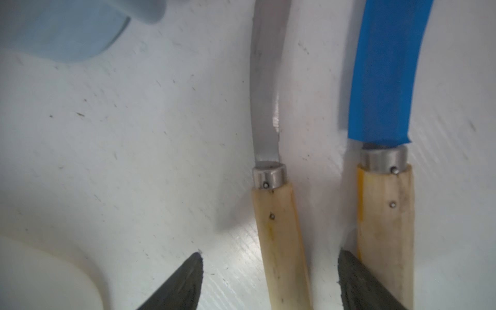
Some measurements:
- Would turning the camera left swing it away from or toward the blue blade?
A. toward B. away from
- B
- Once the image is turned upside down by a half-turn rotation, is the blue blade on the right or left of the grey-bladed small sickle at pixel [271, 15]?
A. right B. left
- B
